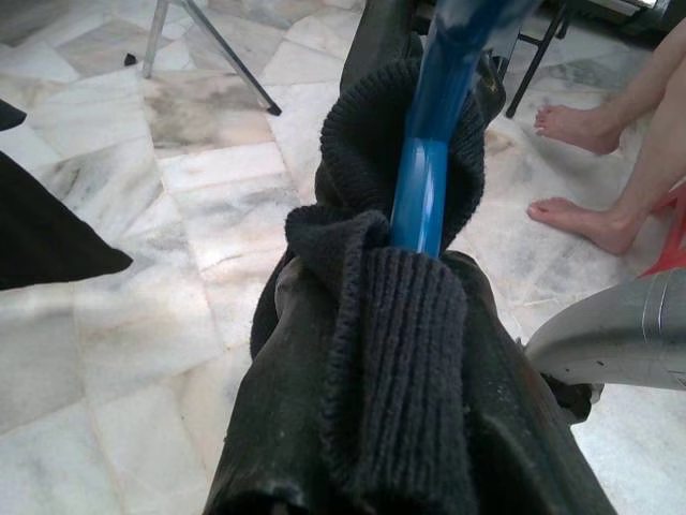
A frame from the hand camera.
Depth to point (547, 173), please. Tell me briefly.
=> Point (547, 173) has a depth from the camera of 108.7 cm.
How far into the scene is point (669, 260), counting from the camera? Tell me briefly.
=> Point (669, 260) appears at a camera distance of 92.7 cm.
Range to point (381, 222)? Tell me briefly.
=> Relative to the camera, point (381, 222) sits at a depth of 7.1 cm.
